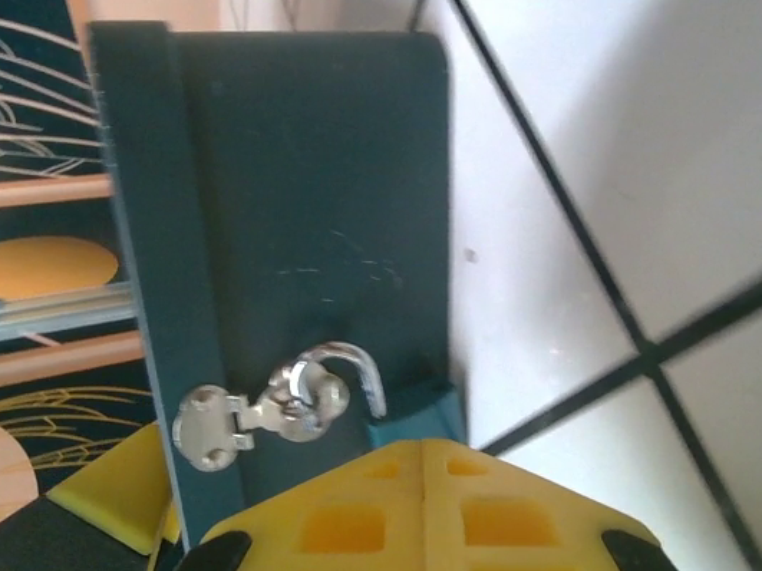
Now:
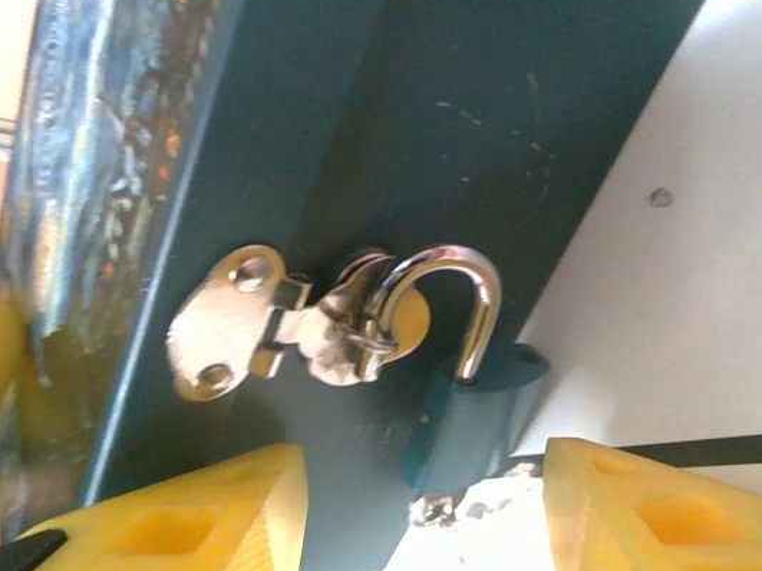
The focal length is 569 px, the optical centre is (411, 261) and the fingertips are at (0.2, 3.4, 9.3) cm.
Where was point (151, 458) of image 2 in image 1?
[213, 505]
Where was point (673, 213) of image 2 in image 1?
[482, 265]
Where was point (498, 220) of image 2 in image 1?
[369, 309]
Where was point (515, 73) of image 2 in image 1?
[322, 236]
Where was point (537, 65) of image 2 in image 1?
[335, 224]
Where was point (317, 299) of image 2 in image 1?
[255, 400]
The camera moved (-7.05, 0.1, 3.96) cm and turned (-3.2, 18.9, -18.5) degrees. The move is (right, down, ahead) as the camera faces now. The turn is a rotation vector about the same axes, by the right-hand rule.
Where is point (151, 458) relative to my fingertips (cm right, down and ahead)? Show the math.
Same point in image 1: (213, 505)
Lens distortion: small
Corrected for the turn = (213, 505) rotated by (3.2, -18.9, 18.5) degrees = (-108, 394)
Disparity in x = -108 - 151 = -259 px
Pixels from centre = -108 - 411 = -519 px
Depth = (focal length * move right - pixels from centre * move ahead) / disparity = (569 * (-7.05) - (-519) * 3.96) / (-259) = (-4011.45 - (-2055.24)) / (-259) = -1956.21 / (-259) = 7.6 cm
Right of the camera = (x - centre x) * depth / focal length = (151 - 411) * 7.6 / 569 = -3.5 cm
Down from the camera = (y - centre y) * depth / focal length = (458 - 261) * 7.6 / 569 = 2.6 cm
Offset = (right, down, depth) - fingertips = (-3.5, 2.6, 7.6) - (0.2, 3.4, 9.3) = (-3.7, -0.8, -1.7) cm
Would closing now pinch that exact spot? maybe
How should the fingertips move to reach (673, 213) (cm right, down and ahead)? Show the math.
Same point in image 1: (482, 265)
Lens distortion: small
Corrected for the turn = (482, 265) rotated by (3.2, -18.9, 18.5) degrees = (296, 225)
Disparity in x = 296 - 673 = -377 px
Pixels from centre = 296 - 411 = -115 px
Depth = (focal length * move right - pixels from centre * move ahead) / disparity = (569 * (-7.05) - (-115) * 3.96) / (-377) = (-4011.45 - (-455.4)) / (-377) = -3556.05 / (-377) = 9.4 cm
Right of the camera = (x - centre x) * depth / focal length = (673 - 411) * 9.4 / 569 = 4.3 cm
Down from the camera = (y - centre y) * depth / focal length = (213 - 261) * 9.4 / 569 = -0.8 cm
Offset = (right, down, depth) - fingertips = (4.3, -0.8, 9.4) - (0.2, 3.4, 9.3) = (4.1, -4.2, 0.1) cm
Would closing now pinch that exact spot? no
